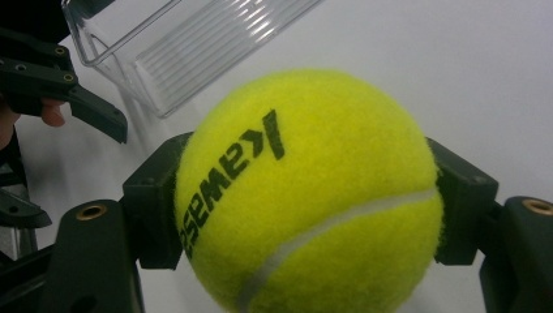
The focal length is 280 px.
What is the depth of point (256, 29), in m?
0.25
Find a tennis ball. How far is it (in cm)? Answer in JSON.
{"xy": [308, 200], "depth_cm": 5.3}
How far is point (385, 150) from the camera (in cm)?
5.7
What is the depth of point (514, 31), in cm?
17.8
